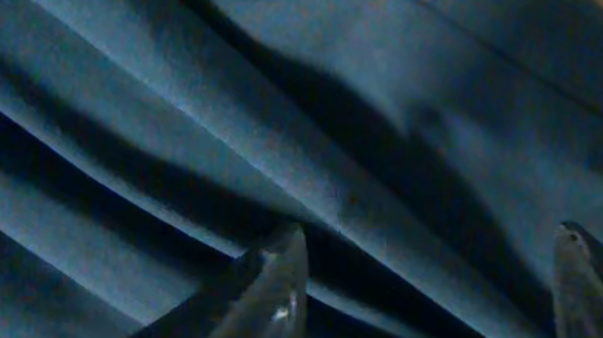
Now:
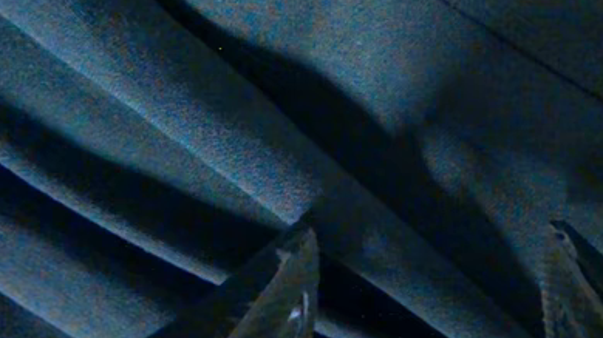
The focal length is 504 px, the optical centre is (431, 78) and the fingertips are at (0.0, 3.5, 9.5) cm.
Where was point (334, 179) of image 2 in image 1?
[350, 172]
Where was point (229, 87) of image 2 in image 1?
[265, 93]
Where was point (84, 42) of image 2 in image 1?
[147, 55]
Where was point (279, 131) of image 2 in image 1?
[307, 132]
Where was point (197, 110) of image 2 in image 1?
[239, 114]
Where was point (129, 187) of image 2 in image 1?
[174, 180]
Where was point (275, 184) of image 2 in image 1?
[305, 177]
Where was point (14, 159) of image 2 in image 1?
[76, 156]
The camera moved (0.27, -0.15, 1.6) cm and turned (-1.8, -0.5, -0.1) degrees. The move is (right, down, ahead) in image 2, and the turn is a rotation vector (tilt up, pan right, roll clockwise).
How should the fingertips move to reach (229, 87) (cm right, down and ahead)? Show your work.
Same point in image 1: (265, 93)
Lens distortion: small
Without the rotation = (265, 93) rotated by (1.8, 0.5, 0.1) degrees = (270, 77)
Parallax in x = 270 - 229 = 41 px
Pixels from centre = 270 - 431 = -161 px
Depth = (focal length * move right - pixels from centre * move ahead) / parallax = (504 * 0.27 - (-161) * 1.6) / 41 = (136.08 - (-257.6)) / 41 = 393.68 / 41 = 9.6 cm
Right of the camera = (x - centre x) * depth / focal length = (229 - 431) * 9.6 / 504 = -3.8 cm
Down from the camera = (y - centre y) * depth / focal length = (87 - 78) * 9.6 / 504 = 0.2 cm
From the fingertips = (right, down, depth) - fingertips = (-3.8, 0.2, 9.6) - (0.0, 3.5, 9.5) = (-3.8, -3.3, 0.1) cm
If I closed now, would that point be between the fingertips? no
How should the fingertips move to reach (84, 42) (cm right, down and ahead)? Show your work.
Same point in image 1: (147, 55)
Lens distortion: small
Without the rotation = (147, 55) rotated by (1.8, 0.5, 0.1) degrees = (152, 39)
Parallax in x = 152 - 84 = 68 px
Pixels from centre = 152 - 431 = -279 px
Depth = (focal length * move right - pixels from centre * move ahead) / parallax = (504 * 0.27 - (-279) * 1.6) / 68 = (136.08 - (-446.4)) / 68 = 582.48 / 68 = 8.6 cm
Right of the camera = (x - centre x) * depth / focal length = (84 - 431) * 8.6 / 504 = -5.9 cm
Down from the camera = (y - centre y) * depth / focal length = (42 - 78) * 8.6 / 504 = -0.6 cm
From the fingertips = (right, down, depth) - fingertips = (-5.9, -0.6, 8.6) - (0.0, 3.5, 9.5) = (-5.9, -4.1, -0.9) cm
If I closed now, would that point be between the fingertips? no
